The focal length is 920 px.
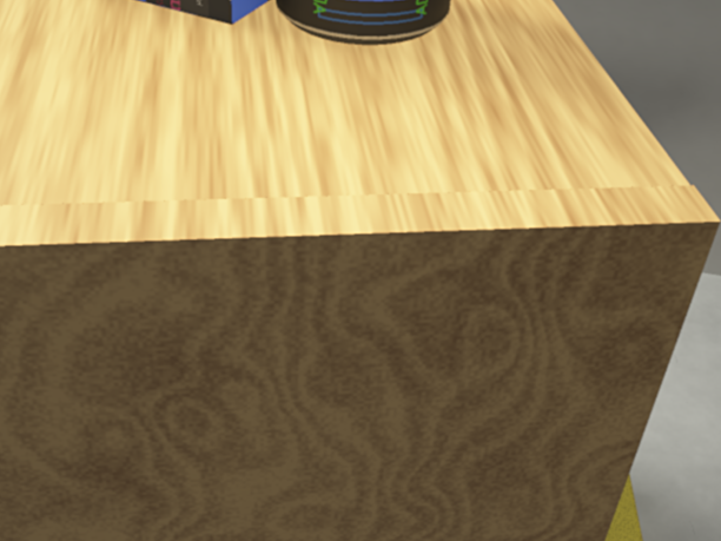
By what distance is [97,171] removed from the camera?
0.256m

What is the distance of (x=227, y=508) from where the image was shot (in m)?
0.300

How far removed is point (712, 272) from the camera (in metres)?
2.244

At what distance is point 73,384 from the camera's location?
0.258 meters

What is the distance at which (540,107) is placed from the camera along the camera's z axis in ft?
0.980

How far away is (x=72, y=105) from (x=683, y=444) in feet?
2.582

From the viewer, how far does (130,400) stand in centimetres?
26.4

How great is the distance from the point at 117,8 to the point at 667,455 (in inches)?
29.09

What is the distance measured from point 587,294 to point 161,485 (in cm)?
14.3

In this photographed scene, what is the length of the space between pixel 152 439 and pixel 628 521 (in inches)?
24.29

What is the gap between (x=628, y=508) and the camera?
804mm

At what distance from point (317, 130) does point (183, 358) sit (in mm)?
80

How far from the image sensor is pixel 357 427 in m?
0.284

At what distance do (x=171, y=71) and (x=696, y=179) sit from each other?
249.0 cm

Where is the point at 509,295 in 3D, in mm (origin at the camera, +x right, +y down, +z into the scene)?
(42, 7, 258)

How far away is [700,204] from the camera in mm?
257

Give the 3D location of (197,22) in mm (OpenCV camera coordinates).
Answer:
(-60, -91, 338)

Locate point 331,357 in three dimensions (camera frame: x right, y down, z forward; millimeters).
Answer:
(-8, 25, 264)
